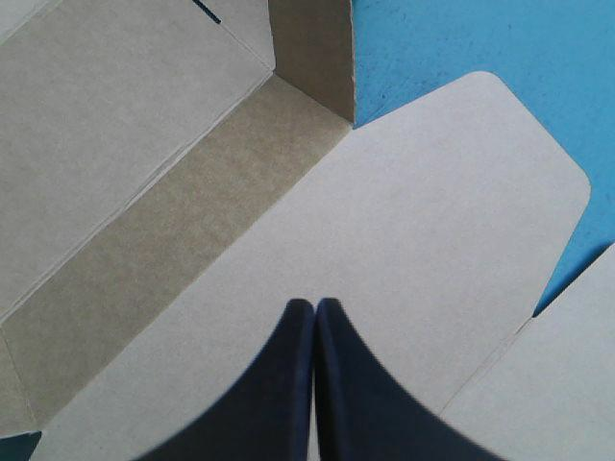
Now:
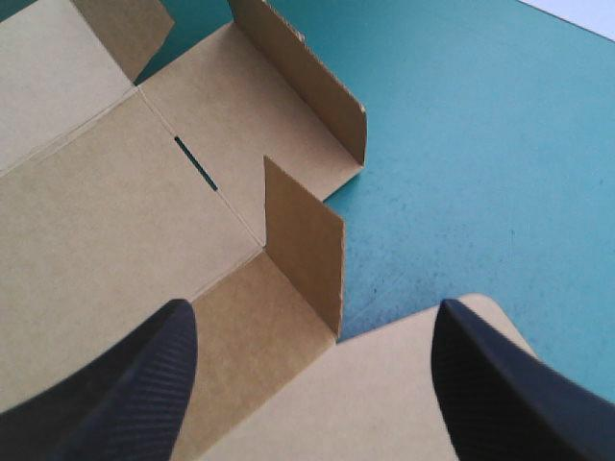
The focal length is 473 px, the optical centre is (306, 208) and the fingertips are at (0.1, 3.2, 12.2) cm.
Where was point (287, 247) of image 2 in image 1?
[297, 55]
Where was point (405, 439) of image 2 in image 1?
[422, 202]
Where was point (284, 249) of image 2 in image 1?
[294, 59]
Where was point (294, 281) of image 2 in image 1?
[307, 90]
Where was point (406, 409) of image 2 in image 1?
[422, 176]
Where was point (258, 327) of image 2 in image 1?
[279, 132]
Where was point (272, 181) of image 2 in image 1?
out of view
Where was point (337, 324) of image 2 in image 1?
[352, 109]
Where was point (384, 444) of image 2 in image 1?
[404, 208]
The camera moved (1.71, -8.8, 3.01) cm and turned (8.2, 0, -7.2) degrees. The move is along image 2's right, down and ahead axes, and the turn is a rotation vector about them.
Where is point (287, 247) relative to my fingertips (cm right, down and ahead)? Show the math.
In image 1: (297, 55)
Lens distortion: small
With the camera's turn undone = (297, 55) rotated by (-8.2, 0, 7.2) degrees = (312, 127)
Parallax in y = 127 - 247 = -120 px
Pixels from centre = 127 - 208 = -81 px
Depth = (focal length * move down - pixels from centre * move ahead) / parallax = (473 * (-8.8) - (-81) * 3.01) / (-120) = (-4162.4 - (-243.81)) / (-120) = -3918.59 / (-120) = 32.7 cm
Right of the camera = (x - centre x) * depth / focal length = (287 - 306) * 32.7 / 473 = -1.3 cm
Down from the camera = (y - centre y) * depth / focal length = (247 - 208) * 32.7 / 473 = 2.7 cm
From the fingertips = (right, down, depth) - fingertips = (-1.3, 2.7, 32.7) - (0.1, 3.2, 12.2) = (-1.4, -0.5, 20.5) cm
Between the fingers? no
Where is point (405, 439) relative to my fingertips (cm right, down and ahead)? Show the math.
In image 1: (422, 202)
Lens distortion: small
With the camera's turn undone = (422, 202) rotated by (-8.2, 0, 7.2) degrees = (419, 285)
Parallax in y = 285 - 439 = -154 px
Pixels from centre = 285 - 208 = 77 px
Depth = (focal length * move down - pixels from centre * move ahead) / parallax = (473 * (-8.8) - 77 * 3.01) / (-154) = (-4162.4 - 231.77) / (-154) = -4394.17 / (-154) = 28.5 cm
Right of the camera = (x - centre x) * depth / focal length = (405 - 306) * 28.5 / 473 = 6.0 cm
Down from the camera = (y - centre y) * depth / focal length = (439 - 208) * 28.5 / 473 = 13.9 cm
From the fingertips = (right, down, depth) - fingertips = (6.0, 13.9, 28.5) - (0.1, 3.2, 12.2) = (5.9, 10.7, 16.3) cm
Between the fingers? no
